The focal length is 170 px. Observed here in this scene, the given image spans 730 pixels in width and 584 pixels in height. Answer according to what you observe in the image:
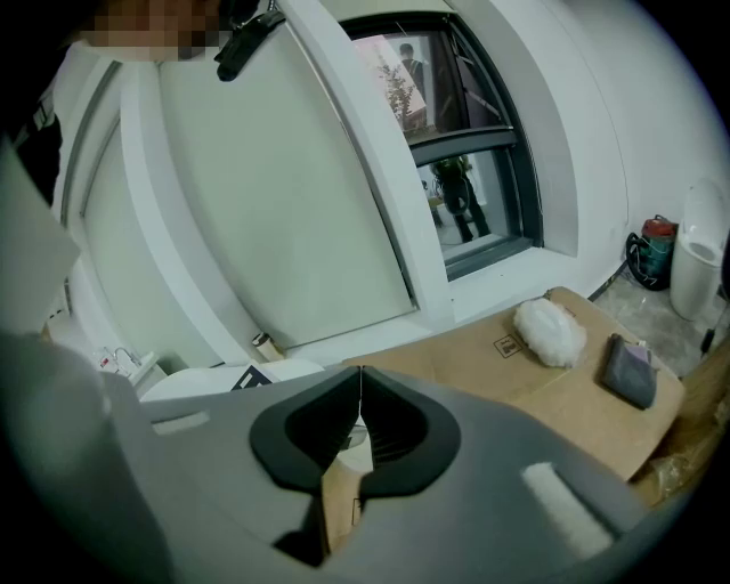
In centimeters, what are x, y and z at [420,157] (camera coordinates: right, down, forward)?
(24.3, -55.3, 62.0)

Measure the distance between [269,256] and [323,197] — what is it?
1.076 feet

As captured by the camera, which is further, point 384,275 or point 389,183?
point 384,275

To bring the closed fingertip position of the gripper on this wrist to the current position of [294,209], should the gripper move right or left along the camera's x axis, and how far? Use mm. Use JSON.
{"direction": "left", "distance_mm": 256}

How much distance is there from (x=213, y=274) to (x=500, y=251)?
4.892 ft

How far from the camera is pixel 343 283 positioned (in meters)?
0.73

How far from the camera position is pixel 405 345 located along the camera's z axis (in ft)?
1.54

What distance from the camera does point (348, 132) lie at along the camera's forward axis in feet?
1.61

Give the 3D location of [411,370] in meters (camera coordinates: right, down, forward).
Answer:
(0.116, 0.205, 0.391)

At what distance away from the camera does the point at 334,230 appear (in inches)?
25.20

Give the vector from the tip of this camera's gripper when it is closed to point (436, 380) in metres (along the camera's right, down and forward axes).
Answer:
(0.169, 0.156, 0.234)

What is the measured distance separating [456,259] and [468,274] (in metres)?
0.13

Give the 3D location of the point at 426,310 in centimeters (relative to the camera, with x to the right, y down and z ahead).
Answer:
(22.5, 8.7, 60.0)

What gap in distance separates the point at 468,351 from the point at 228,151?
1.08 meters

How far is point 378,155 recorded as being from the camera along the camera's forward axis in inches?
15.11

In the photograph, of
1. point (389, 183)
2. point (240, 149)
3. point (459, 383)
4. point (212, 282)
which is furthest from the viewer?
point (212, 282)

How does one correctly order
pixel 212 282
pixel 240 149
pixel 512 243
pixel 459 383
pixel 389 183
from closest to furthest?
pixel 459 383
pixel 389 183
pixel 240 149
pixel 212 282
pixel 512 243

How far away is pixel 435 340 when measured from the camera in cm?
43.8

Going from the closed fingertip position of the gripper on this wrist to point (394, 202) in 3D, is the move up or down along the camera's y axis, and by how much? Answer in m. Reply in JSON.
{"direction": "up", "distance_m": 0.283}

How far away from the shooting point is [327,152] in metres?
0.52

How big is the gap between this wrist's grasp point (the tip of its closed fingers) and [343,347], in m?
0.68

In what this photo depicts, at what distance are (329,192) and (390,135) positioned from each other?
300mm

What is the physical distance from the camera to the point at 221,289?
68.1 cm

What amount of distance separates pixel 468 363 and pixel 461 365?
0.02 m

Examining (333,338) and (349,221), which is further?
(333,338)

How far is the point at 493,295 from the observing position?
0.63 meters

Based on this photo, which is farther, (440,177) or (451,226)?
(451,226)
